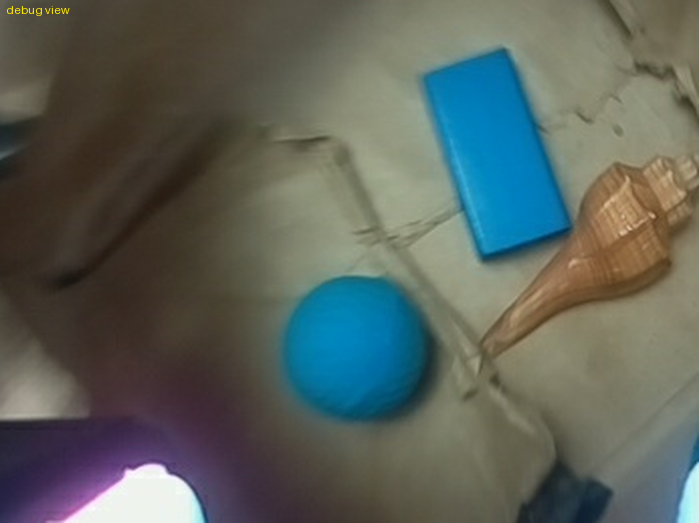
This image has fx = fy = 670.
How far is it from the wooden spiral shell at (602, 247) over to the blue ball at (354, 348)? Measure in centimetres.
About 7.7 cm.
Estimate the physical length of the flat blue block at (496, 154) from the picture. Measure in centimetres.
About 6.2 cm.
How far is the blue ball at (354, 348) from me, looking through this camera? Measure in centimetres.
About 18.9 cm.
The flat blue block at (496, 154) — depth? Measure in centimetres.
About 20.6 cm.
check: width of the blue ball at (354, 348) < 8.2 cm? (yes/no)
Yes.
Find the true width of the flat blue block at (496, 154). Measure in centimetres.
About 3.0 cm.
